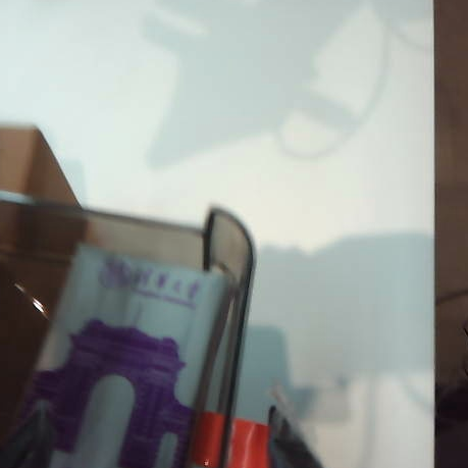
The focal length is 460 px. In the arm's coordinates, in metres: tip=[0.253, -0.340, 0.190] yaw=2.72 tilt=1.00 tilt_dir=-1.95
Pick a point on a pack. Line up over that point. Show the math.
Pack: at (125, 381)
Going straight down, the gripper lands at: (179, 441)
Gap right in the picture ~ -0.015 m
Gap up in the picture ~ 0.015 m
Picture right, in the arm's axes = (cos(yaw), sin(yaw)) = (cos(2.72), sin(2.72)) = (-0.912, 0.409)
Picture up, in the arm's axes = (-sin(yaw), cos(yaw)) = (-0.409, -0.912)
Move = gap right * picture right + gap up * picture up = -0.015 * (-0.912, 0.409) + 0.015 * (-0.409, -0.912) = (0.008, -0.020) m
New position = tip + move = (0.253, -0.340) + (0.008, -0.020) = (0.261, -0.360) m
Length of the move = sqrt(0.008**2 + (-0.020)**2) = 0.022 m
Lined up before moving (within 0.02 m)? 0.022 >= 0.02, so no
